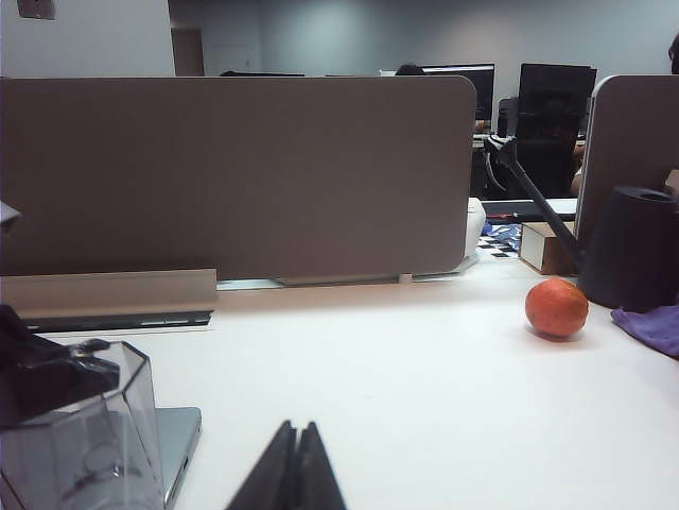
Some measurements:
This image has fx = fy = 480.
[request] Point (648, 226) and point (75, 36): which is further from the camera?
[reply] Point (75, 36).
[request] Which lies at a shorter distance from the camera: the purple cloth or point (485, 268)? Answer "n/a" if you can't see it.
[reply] The purple cloth.
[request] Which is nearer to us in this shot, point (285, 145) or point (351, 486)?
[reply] Point (351, 486).
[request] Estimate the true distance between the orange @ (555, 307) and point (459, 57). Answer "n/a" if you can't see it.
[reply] 4704 millimetres.
